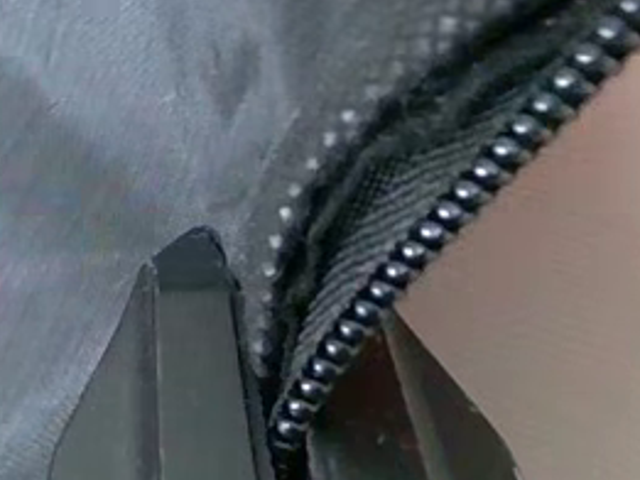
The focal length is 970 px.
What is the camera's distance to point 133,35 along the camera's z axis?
111mm

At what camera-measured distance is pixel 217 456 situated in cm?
6.2

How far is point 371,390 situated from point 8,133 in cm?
6.4

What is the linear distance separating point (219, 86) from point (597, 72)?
2.02 inches

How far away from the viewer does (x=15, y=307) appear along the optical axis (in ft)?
0.361

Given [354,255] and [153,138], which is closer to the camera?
[354,255]

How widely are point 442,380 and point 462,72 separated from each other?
0.025 meters

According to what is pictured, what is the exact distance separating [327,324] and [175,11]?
0.178 feet

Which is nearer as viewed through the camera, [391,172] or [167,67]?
[391,172]

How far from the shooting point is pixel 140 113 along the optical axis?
0.361ft

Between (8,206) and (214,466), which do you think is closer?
(214,466)

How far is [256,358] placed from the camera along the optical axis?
72 millimetres

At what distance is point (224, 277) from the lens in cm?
7.8

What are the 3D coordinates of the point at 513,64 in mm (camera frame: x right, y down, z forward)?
(12, -11, 65)

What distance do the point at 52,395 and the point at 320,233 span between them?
4.7 cm

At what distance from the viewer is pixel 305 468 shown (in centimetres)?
6.8

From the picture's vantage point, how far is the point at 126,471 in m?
0.062

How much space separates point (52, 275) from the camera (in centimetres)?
10.9

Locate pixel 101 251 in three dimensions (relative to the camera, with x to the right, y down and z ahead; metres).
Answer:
(-0.024, 0.001, 0.107)

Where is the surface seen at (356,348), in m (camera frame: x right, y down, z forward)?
(0.002, 0.008, 0.070)
